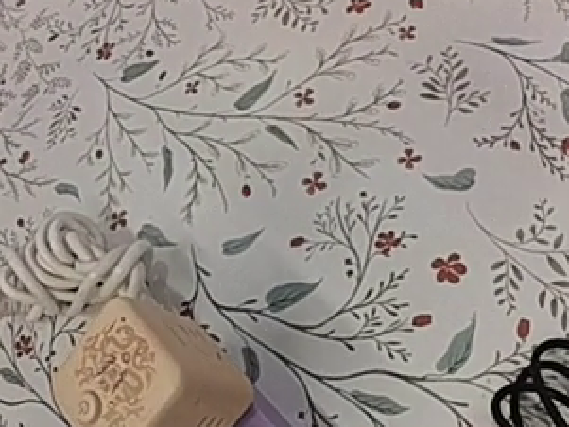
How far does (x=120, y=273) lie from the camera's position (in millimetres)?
349

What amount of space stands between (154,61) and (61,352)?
0.219 metres

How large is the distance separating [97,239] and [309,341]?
14.4cm

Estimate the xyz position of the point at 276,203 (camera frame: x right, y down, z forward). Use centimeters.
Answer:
(-0.4, -0.6, 36.6)

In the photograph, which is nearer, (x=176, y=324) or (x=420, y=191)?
(x=176, y=324)

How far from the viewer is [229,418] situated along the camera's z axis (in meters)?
0.269

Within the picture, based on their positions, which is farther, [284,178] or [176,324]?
[284,178]

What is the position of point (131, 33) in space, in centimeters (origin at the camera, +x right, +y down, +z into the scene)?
(-12.1, -14.5, 49.2)

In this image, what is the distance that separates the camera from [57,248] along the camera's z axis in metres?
0.364

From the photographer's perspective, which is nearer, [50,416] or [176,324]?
[176,324]

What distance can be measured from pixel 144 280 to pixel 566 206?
0.230m

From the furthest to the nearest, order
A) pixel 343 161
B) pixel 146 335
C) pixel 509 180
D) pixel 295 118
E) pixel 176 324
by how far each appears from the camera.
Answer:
pixel 295 118
pixel 343 161
pixel 509 180
pixel 176 324
pixel 146 335

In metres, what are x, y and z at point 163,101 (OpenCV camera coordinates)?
(-0.084, -0.079, 0.440)

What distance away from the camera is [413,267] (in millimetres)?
317

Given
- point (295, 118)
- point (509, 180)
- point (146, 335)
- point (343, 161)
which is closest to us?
point (146, 335)

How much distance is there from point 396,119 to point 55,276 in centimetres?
21.7

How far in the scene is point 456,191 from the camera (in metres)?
0.326

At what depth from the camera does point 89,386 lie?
0.250 metres

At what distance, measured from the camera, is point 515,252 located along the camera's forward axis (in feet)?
0.984

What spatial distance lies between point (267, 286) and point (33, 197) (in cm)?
21.3

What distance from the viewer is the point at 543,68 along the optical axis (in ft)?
1.115

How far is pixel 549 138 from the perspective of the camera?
0.320m

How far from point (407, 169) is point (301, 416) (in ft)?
0.465
